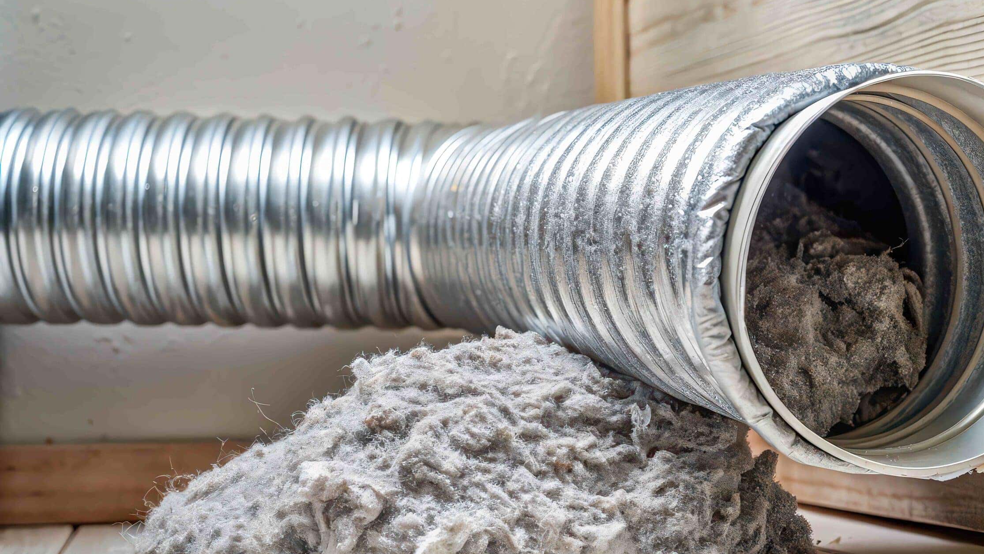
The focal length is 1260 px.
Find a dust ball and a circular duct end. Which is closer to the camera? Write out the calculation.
Dust ball: pixel (480, 481), depth ≈ 30.1 cm
Circular duct end: pixel (959, 254), depth ≈ 35.2 cm
Compare the depths: 30.1 < 35.2
Closer: dust ball
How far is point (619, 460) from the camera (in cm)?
31.8
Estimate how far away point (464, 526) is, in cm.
28.8
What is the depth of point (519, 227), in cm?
35.9
